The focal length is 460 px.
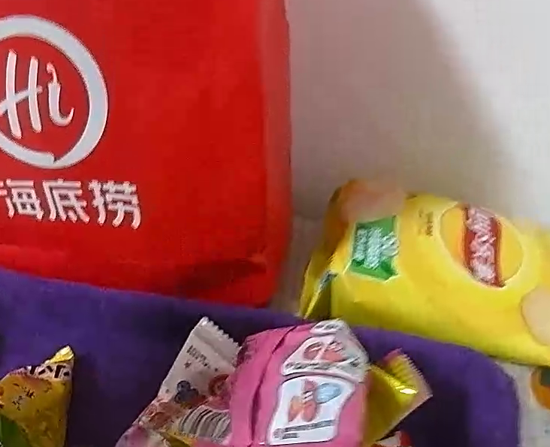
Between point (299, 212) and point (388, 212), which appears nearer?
point (388, 212)

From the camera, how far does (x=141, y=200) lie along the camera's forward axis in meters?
0.224

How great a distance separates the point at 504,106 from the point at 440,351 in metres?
0.186

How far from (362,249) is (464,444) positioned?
0.122m

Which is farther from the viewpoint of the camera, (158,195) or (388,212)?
(388,212)

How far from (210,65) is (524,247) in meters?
0.230

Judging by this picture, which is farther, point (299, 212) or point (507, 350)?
point (299, 212)

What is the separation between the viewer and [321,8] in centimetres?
28.1

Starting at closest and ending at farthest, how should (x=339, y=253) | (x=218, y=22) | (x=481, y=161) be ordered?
(x=218, y=22) → (x=339, y=253) → (x=481, y=161)

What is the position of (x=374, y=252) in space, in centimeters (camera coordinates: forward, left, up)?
(26.3, -5.7, -1.5)

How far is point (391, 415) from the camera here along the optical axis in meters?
0.141

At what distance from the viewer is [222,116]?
0.615 feet

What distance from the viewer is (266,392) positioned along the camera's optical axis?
0.443 ft

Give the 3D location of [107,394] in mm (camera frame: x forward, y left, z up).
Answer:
(232, 93, -92)

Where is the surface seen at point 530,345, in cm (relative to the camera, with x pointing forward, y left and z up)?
(24.2, -15.5, -6.4)

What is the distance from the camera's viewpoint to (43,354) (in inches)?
9.89

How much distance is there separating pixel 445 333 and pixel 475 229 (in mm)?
78

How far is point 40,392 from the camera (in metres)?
0.200

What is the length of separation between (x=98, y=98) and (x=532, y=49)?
10.67 inches

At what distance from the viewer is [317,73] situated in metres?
0.308

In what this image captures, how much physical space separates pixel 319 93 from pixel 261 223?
0.444ft

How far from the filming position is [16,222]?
25.2 cm

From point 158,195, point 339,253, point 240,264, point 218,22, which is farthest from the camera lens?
point 339,253
